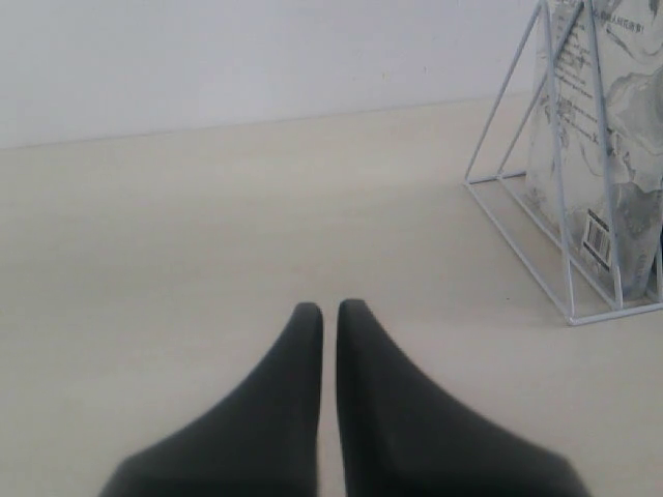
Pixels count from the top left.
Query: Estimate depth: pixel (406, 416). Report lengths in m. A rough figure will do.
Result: 0.07 m from the camera.
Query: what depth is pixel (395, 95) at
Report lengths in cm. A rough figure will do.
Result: 66 cm.
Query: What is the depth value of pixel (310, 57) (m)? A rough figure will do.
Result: 0.63 m, roughly.
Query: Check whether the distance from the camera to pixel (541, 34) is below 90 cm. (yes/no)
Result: Yes
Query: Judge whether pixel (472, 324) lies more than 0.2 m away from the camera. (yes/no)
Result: Yes
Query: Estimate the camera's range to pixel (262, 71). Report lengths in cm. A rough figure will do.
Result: I'd say 64 cm.
